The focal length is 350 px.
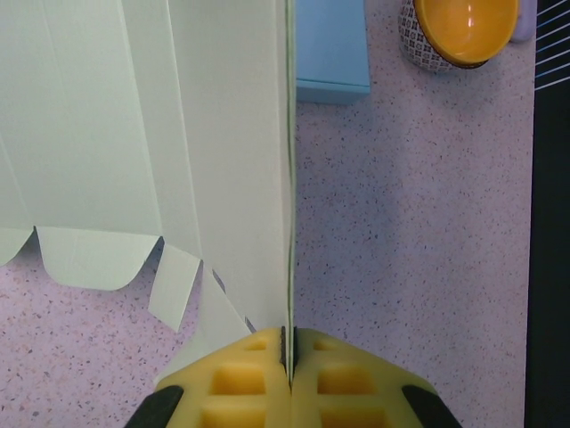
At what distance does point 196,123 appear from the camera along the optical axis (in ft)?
0.514

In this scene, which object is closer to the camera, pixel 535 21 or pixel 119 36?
pixel 119 36

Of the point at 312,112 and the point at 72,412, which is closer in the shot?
the point at 72,412

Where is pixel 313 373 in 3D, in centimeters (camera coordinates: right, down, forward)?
(0.5, 3.1, 6.8)

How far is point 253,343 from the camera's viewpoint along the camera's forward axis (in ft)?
0.263

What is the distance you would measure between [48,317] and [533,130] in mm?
606

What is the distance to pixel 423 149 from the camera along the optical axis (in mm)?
408

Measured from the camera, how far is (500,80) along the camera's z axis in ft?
1.516

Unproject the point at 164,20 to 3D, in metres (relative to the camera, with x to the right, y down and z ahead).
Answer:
(-0.054, -0.088, 0.154)

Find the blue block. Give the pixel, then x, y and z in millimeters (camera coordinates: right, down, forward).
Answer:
[331, 45], at (42, -158, 317)

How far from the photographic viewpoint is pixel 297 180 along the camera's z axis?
0.355 meters

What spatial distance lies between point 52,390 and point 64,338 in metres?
0.039

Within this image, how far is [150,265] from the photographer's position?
0.961ft

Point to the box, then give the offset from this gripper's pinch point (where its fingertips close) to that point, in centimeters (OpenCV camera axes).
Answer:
(134, 134), offset (-8.3, -7.9, 9.4)

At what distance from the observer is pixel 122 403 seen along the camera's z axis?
280mm

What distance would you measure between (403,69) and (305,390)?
0.415m

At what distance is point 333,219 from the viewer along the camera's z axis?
0.359m

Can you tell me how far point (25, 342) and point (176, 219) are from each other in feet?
0.566
